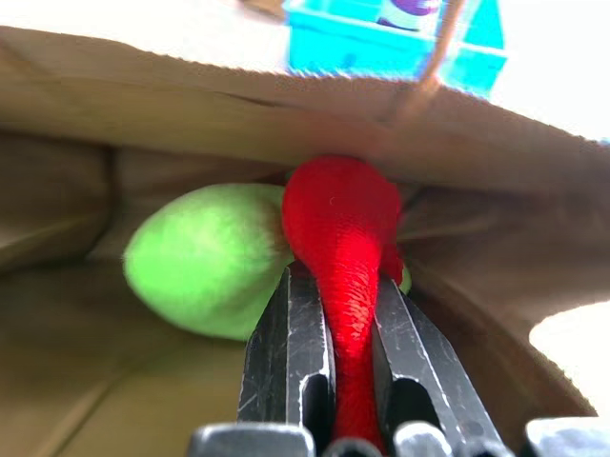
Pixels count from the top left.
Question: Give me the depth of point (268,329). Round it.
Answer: 3 inches

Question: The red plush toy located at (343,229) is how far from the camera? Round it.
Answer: 3 inches

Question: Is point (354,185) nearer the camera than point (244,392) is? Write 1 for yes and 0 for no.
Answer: 0

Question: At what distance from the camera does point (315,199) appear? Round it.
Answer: 3 inches

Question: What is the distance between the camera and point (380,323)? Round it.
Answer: 3 inches

